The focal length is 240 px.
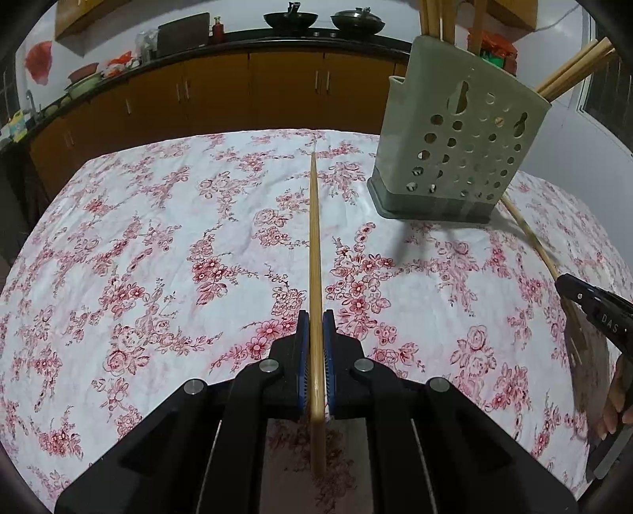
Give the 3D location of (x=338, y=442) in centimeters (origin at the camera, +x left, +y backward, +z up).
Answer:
(-1.1, -9.2, -8.9)

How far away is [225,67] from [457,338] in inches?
55.63

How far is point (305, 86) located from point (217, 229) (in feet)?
4.076

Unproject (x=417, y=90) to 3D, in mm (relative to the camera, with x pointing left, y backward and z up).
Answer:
(-62, -114, 102)

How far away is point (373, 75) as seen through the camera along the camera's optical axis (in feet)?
3.303

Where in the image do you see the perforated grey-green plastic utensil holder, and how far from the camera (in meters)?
(459, 154), 0.148 meters

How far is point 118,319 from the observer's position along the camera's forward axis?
117 millimetres

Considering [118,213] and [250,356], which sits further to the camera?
[118,213]

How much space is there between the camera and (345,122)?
4.068 feet

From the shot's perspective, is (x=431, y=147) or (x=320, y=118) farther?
(x=320, y=118)

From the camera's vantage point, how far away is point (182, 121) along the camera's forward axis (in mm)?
1115

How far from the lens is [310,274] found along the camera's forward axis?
0.474 feet

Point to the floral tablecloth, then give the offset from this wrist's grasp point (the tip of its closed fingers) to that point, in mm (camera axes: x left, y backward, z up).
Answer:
[158, 245], offset (120, -28, 43)

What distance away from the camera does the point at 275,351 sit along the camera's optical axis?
0.288 ft

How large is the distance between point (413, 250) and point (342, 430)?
0.433ft

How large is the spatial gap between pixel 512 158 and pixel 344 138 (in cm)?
20.6

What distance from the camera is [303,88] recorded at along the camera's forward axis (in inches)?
41.94

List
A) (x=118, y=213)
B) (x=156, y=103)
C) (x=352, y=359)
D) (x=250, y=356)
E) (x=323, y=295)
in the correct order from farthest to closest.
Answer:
(x=156, y=103), (x=118, y=213), (x=323, y=295), (x=250, y=356), (x=352, y=359)

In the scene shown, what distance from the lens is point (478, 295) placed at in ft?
0.489
